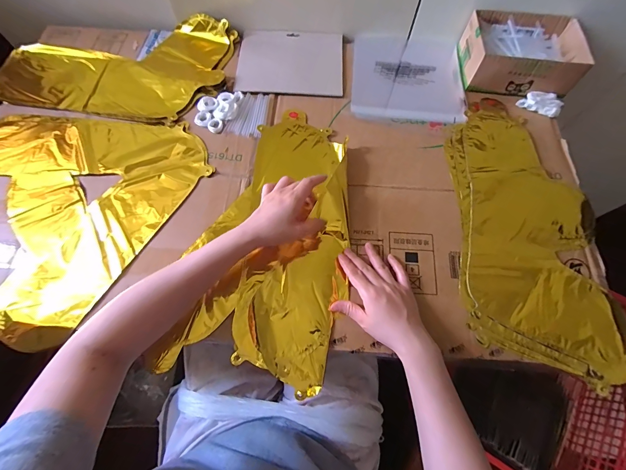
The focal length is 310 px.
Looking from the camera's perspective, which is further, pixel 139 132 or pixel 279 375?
pixel 139 132

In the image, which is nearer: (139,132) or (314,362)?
(314,362)

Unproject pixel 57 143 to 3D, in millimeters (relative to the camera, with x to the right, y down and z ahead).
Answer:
(-422, -151, 508)

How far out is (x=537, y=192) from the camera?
47.1 cm

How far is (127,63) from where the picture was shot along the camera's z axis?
22.77 inches

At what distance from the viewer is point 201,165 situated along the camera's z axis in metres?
0.492

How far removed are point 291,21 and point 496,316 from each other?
68.8 centimetres

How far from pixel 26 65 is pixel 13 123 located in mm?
149

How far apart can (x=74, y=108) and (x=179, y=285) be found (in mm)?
417

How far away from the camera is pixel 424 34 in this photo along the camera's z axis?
0.616m

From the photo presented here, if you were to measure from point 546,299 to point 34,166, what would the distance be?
31.19 inches

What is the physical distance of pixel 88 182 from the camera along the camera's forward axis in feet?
1.571

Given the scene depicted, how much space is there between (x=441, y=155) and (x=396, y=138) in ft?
0.262

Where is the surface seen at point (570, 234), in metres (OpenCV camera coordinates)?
(0.384, 0.000, 0.458)

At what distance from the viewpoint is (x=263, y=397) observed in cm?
57.0

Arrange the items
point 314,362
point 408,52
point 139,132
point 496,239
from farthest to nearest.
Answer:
point 408,52
point 139,132
point 496,239
point 314,362

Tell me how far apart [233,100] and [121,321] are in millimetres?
389

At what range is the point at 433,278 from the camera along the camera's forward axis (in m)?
0.435

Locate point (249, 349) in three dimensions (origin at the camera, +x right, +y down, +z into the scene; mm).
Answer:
(-84, 151, 406)

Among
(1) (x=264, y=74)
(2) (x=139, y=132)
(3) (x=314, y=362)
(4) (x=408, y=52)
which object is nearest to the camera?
(3) (x=314, y=362)

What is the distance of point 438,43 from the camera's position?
2.034 feet

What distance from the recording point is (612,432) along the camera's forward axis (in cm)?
63.3
